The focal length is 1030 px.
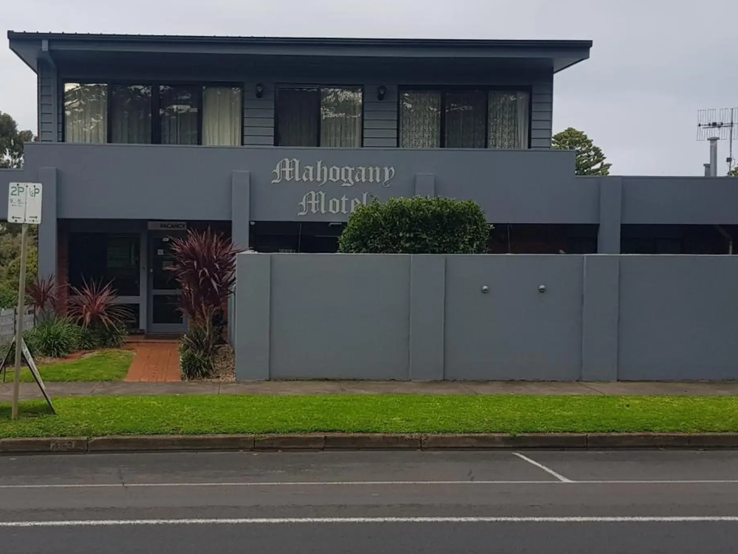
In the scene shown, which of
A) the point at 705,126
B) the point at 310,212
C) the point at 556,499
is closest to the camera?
the point at 556,499

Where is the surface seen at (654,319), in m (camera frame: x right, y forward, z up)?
(4.73, 17.55, -0.70)

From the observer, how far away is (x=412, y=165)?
71.6 feet

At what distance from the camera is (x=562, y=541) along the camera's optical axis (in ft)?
25.8

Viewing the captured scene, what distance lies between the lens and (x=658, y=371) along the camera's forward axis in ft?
57.7

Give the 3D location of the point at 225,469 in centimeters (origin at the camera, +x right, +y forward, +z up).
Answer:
(-150, 1066, -201)

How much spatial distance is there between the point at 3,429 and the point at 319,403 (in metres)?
4.20

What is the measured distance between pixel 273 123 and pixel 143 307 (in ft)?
17.0

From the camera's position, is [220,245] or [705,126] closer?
[220,245]

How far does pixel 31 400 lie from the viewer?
45.3 feet

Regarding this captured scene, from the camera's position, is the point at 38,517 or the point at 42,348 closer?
the point at 38,517

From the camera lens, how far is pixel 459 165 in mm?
21920

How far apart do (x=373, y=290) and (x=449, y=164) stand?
582cm

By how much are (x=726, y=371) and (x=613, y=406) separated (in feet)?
13.9

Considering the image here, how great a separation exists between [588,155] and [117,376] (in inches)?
1526

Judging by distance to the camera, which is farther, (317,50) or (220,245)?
(317,50)

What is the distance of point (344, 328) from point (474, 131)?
8901 mm

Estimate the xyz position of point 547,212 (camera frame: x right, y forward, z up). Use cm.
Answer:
(379, 2236, 138)

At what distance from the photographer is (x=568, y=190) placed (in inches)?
882

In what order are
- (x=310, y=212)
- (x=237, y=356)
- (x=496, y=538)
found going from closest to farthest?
(x=496, y=538) → (x=237, y=356) → (x=310, y=212)

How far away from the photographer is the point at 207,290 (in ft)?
59.2

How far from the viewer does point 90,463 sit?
35.8ft

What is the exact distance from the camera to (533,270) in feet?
56.6
